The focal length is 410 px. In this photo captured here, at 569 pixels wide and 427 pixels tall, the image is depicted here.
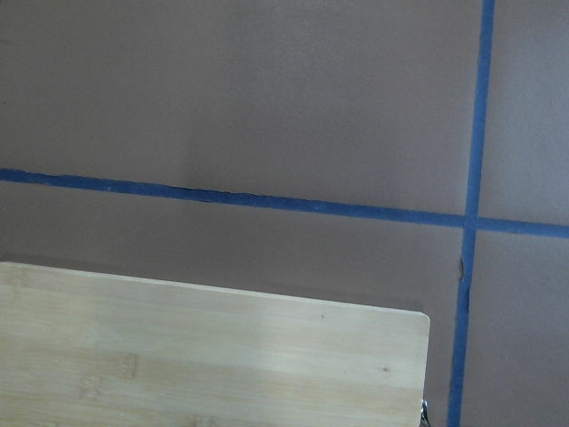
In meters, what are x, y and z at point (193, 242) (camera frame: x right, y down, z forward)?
(-0.073, 0.024, 0.326)

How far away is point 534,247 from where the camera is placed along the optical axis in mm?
329

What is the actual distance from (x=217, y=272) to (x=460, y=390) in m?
0.212

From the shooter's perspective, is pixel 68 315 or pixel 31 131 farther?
pixel 31 131

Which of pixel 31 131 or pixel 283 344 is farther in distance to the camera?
pixel 31 131

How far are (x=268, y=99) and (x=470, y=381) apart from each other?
276 mm

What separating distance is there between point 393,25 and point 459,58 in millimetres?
60

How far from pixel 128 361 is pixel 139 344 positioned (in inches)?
0.57

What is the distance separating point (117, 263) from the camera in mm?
324

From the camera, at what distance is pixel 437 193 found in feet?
1.084

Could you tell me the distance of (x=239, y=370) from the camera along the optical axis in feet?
1.004

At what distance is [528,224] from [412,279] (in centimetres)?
10.4

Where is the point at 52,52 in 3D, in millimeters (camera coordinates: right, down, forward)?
(-190, -131, 334)

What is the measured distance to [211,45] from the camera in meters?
0.336

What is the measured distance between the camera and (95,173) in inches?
12.94

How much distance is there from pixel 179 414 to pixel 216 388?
0.033m

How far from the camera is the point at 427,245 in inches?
12.91

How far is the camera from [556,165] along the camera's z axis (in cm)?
33.3

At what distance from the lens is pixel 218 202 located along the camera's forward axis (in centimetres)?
32.9

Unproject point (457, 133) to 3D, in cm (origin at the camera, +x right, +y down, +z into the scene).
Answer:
(13.9, -6.4, 33.4)

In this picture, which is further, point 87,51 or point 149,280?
point 87,51
